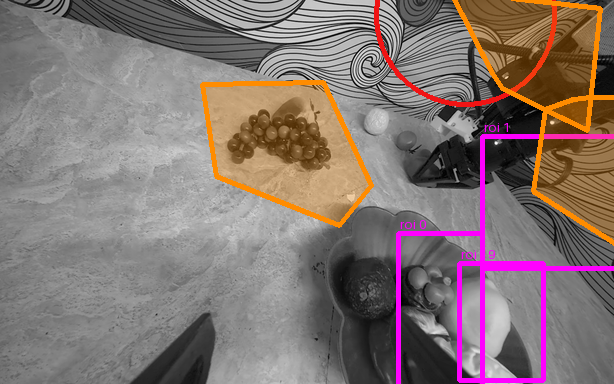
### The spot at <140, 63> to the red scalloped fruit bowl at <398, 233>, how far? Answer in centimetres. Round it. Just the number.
49

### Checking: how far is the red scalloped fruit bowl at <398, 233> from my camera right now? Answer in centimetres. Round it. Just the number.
31

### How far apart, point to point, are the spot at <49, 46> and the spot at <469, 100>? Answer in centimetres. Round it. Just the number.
98

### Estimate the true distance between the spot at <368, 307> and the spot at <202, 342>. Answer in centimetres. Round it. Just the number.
16

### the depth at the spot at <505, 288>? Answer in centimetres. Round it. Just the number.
38

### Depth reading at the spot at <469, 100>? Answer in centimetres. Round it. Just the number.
68

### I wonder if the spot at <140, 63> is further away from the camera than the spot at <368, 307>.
Yes.

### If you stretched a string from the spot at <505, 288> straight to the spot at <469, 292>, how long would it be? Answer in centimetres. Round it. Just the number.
21

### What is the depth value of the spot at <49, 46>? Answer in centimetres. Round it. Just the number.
32

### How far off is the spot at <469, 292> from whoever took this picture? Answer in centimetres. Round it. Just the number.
25

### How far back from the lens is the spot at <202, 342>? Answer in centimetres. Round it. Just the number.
8

